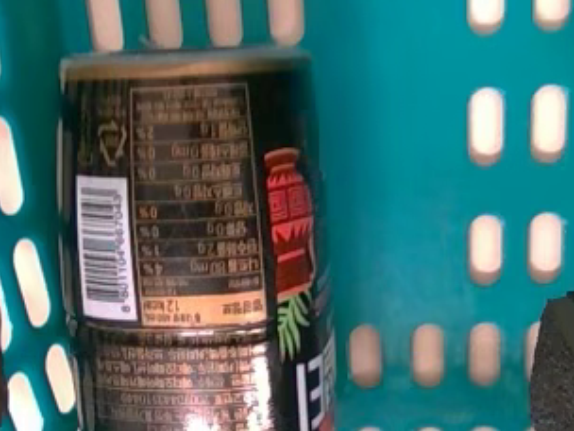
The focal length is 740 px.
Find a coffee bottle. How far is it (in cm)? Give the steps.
Position in the image: (197, 414)
Edge pixels: (72, 353), (330, 335)
Size in the image = sqrt((330 - 72)^2 + (353 - 335)^2) = 259 px
True size: about 6.3 cm
Depth = focal length * true size / size in the image = 740 * 6.3 / 259 = 18.0 cm
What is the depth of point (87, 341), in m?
0.176
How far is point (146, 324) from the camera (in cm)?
16.9
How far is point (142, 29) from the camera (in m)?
0.213
